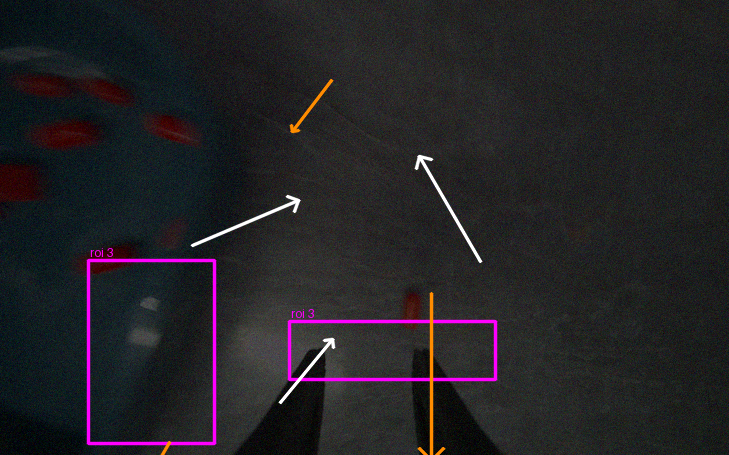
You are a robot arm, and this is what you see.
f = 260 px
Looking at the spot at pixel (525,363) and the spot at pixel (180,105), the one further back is the spot at pixel (525,363).
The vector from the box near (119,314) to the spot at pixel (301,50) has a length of 17.8 cm.
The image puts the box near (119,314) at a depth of 14.7 cm.
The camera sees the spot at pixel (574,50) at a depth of 16.2 cm.
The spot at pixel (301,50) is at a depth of 14.9 cm.
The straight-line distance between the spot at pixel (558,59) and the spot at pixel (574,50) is 1.2 cm.
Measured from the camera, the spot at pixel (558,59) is 16.2 cm away.
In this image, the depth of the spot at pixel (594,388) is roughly 17.7 cm.
